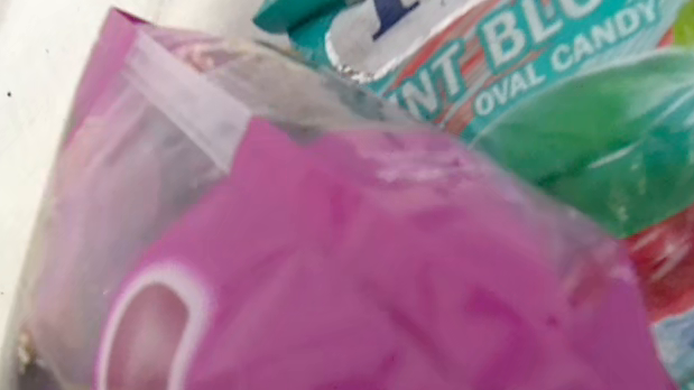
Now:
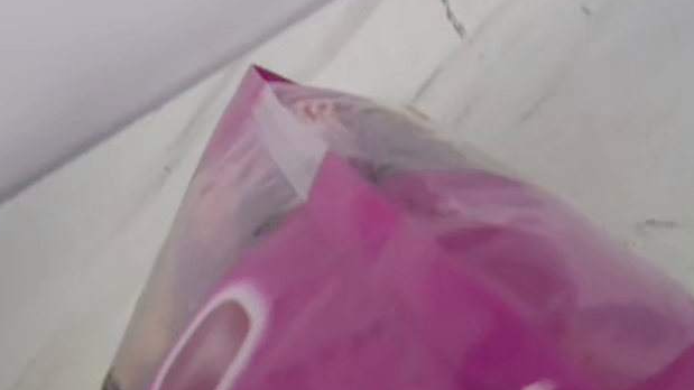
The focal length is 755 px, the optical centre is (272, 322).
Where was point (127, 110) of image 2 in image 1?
out of view
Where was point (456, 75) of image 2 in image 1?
out of view
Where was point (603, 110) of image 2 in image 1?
out of view
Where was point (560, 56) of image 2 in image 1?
out of view
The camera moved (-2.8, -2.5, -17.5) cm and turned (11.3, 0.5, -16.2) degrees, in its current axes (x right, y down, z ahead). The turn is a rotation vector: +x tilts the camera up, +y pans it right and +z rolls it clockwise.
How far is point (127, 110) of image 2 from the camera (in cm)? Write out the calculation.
In image 1: out of view, so can't triangulate
Depth ≈ 61.3 cm
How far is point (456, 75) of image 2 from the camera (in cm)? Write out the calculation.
In image 1: out of view, so can't triangulate
Depth ≈ 45.7 cm
